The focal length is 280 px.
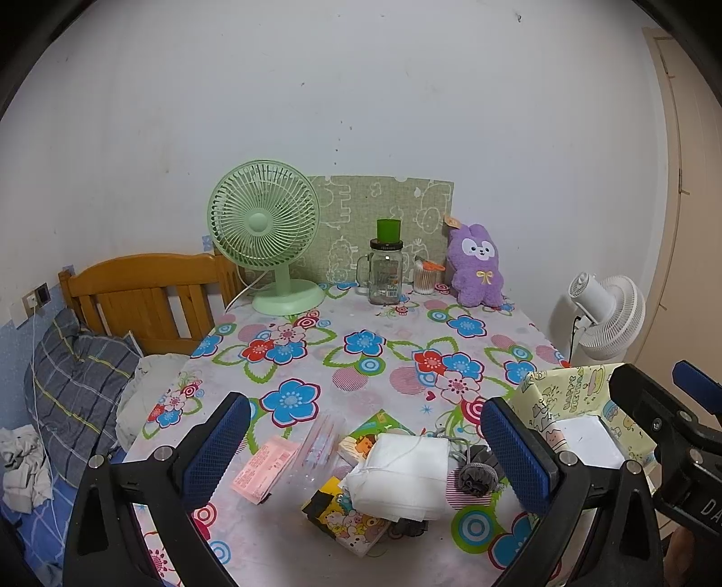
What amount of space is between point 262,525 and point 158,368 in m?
0.513

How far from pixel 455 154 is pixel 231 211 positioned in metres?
0.542

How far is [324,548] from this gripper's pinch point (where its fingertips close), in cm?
18.9

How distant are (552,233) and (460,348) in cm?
55.6

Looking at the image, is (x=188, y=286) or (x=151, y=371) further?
(x=188, y=286)

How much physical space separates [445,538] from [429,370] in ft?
0.862

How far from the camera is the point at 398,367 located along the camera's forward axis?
0.429 m

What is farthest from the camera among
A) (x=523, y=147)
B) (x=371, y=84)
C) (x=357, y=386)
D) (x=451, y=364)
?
(x=523, y=147)

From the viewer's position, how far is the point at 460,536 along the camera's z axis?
0.191 metres

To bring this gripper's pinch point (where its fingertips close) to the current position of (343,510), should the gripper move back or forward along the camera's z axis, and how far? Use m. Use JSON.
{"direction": "forward", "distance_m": 0.075}

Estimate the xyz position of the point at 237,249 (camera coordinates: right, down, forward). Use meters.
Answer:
(-0.236, -0.122, 0.470)

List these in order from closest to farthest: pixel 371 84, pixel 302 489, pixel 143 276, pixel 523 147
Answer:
pixel 302 489 < pixel 371 84 < pixel 523 147 < pixel 143 276

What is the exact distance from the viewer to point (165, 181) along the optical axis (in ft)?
1.875

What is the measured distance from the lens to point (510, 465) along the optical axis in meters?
0.078

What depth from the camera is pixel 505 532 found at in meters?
0.185

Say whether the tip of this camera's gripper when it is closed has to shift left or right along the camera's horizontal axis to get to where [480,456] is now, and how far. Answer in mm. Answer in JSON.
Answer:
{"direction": "right", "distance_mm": 121}

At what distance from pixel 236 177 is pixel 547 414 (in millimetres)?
553

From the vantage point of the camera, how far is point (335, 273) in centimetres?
73.5

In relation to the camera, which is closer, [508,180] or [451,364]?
[451,364]

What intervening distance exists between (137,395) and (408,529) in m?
0.585

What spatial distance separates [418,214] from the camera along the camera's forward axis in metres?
0.668

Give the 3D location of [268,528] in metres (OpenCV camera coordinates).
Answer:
(-0.092, 0.205, 0.197)

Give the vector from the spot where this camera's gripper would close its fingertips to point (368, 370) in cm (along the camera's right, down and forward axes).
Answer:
(0.7, 5.0, 29.0)

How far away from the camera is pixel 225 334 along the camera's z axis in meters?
0.504

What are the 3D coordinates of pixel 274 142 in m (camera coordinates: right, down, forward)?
(-0.221, -0.425, 0.564)

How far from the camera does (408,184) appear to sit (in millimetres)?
632

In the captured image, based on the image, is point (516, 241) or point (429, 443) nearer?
point (429, 443)
